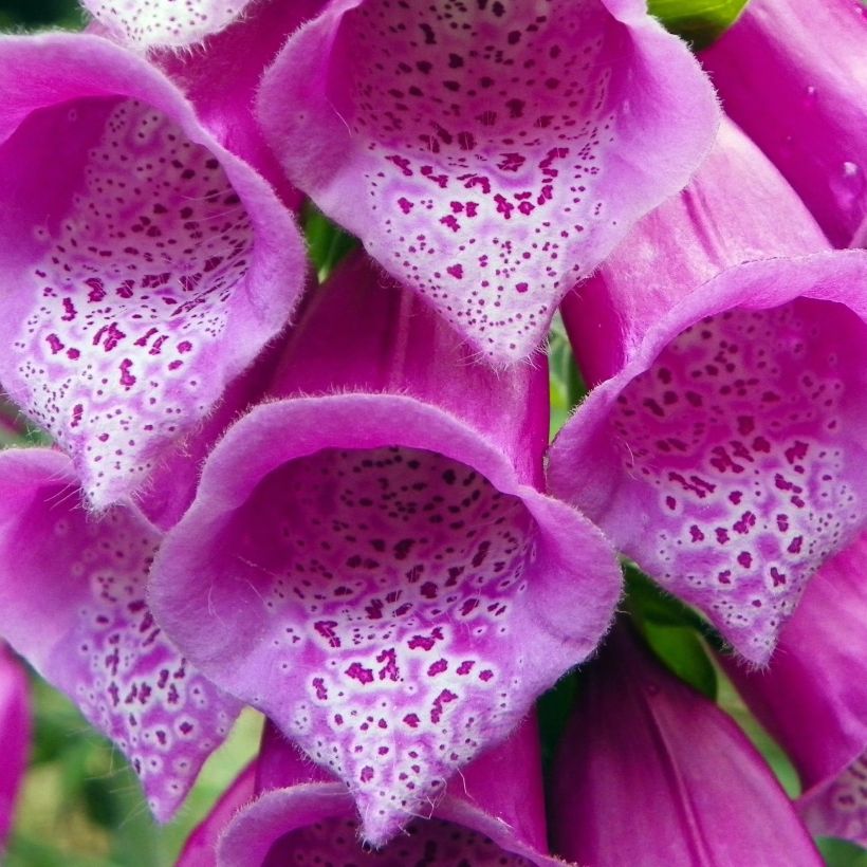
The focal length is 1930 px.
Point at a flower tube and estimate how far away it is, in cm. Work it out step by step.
Position in the image: (387, 553)
Edges: (362, 257), (395, 828)
Size in pixels = √((395 - 362)² + (828 - 257)²) = 572 px
Real size ≈ 3.7 cm
Depth = focal length · real size / size in pixels = 1930 · 3.7 / 572 = 12.5 cm
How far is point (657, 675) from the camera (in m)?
0.151
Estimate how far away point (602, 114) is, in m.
0.125
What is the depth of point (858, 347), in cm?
12.8
